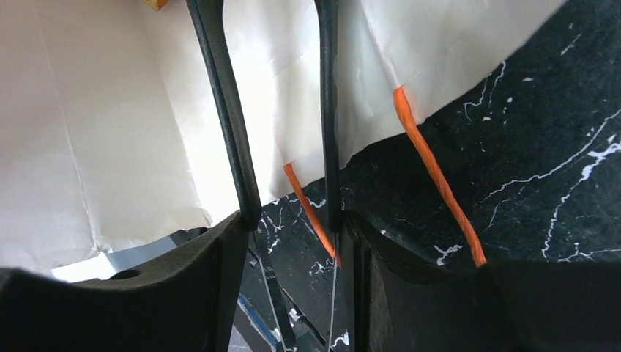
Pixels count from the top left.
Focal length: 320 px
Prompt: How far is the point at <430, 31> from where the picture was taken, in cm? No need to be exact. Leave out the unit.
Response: 11

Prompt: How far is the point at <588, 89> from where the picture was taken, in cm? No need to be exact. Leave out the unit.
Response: 9

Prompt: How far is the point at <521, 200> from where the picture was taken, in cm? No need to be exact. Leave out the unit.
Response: 11

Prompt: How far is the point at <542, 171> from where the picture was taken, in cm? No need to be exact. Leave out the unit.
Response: 10

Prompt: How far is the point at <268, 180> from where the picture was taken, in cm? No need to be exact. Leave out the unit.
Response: 20

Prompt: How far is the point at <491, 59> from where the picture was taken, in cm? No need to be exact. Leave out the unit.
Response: 10

